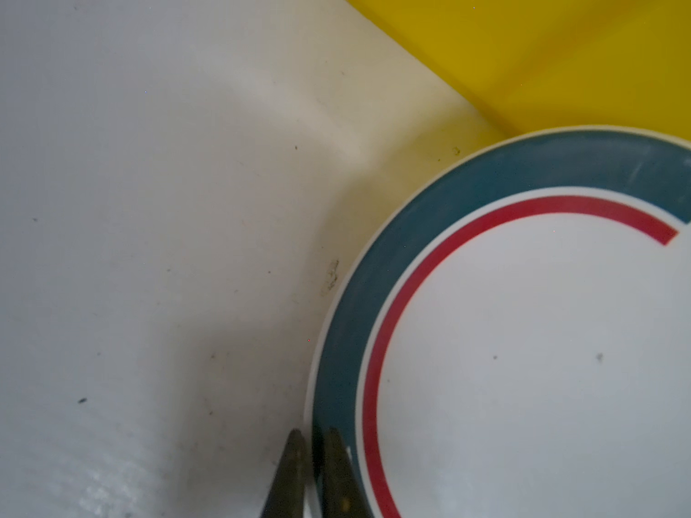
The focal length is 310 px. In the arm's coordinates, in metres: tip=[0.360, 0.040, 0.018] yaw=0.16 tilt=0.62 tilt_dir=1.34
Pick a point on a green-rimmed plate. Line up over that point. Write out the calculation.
Green-rimmed plate: pixel (563, 380)
Going straight down, the gripper lands at: (303, 435)
Error right in the picture ≈ 0.091 m
Error up in the picture ≈ 0.014 m
Picture right, in the arm's axes = (cos(yaw), sin(yaw)) = (cos(0.16), sin(0.16)) = (0.987, 0.159)
Picture up, in the arm's axes = (-sin(yaw), cos(yaw)) = (-0.159, 0.987)
Move = error right × picture right + error up × picture up = 0.091 × (0.987, 0.159) + 0.014 × (-0.159, 0.987) = (0.088, 0.028) m
New position = tip + move = (0.360, 0.040) + (0.088, 0.028) = (0.448, 0.068) m
Distance to move = √(0.088² + 0.028²) = 0.092 m
Lined up before the move (within 0.02 m)? 0.092 ≥ 0.02, so no
